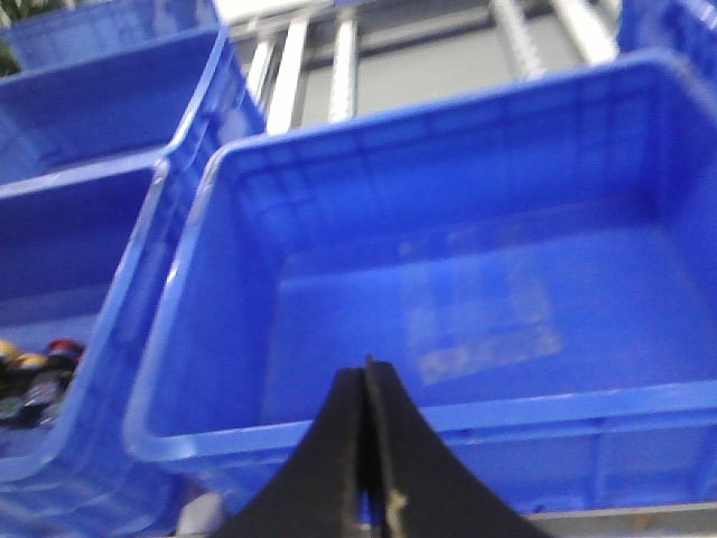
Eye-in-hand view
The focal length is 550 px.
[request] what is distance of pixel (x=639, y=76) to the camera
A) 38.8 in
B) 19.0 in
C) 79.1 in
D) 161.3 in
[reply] B
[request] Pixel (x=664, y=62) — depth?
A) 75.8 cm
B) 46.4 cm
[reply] B
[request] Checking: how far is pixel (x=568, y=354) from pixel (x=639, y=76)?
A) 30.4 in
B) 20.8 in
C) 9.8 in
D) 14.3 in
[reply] C
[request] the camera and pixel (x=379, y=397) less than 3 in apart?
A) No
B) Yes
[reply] A
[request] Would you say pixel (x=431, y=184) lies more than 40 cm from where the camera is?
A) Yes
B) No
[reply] A
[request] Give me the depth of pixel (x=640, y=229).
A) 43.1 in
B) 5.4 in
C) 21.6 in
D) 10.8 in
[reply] C
